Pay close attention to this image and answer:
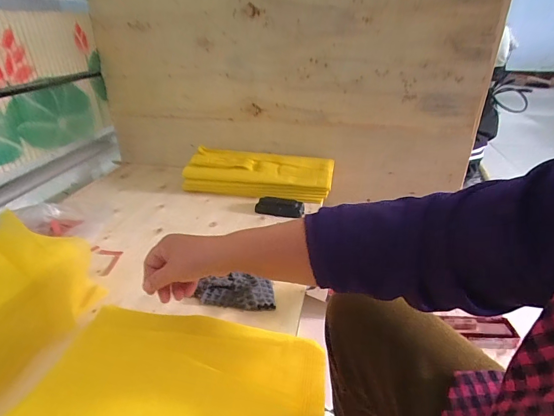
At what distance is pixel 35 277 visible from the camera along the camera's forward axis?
1.524 ft

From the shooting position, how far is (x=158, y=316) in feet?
1.49

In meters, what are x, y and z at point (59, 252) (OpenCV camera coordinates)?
(-0.332, 0.068, 0.519)

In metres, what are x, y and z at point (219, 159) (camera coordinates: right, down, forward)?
(-0.153, -0.129, 0.896)

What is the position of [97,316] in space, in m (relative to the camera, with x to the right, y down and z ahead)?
(-0.238, 0.144, 0.451)

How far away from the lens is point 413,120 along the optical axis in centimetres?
86.6

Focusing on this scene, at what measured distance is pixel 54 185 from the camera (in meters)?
0.94

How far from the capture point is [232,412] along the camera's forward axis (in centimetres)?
33.9

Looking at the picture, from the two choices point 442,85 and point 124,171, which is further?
point 124,171

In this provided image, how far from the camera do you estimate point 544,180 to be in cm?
24.5

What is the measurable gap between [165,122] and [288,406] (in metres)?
0.87

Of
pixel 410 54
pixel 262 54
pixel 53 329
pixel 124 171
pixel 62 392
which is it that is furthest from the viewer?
pixel 124 171

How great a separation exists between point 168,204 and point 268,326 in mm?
451

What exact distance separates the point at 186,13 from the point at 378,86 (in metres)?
0.54

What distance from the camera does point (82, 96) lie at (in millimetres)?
906

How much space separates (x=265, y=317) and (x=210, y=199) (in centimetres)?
41.7

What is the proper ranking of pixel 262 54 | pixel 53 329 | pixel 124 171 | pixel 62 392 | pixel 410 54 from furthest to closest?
pixel 124 171 > pixel 262 54 > pixel 410 54 > pixel 53 329 > pixel 62 392

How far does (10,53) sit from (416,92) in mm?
913

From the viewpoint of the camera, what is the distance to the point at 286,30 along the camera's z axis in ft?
2.80

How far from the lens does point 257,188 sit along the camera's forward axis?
0.83 meters

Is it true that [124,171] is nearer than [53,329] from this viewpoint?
No

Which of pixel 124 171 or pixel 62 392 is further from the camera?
pixel 124 171

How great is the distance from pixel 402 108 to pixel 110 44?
80.0 centimetres
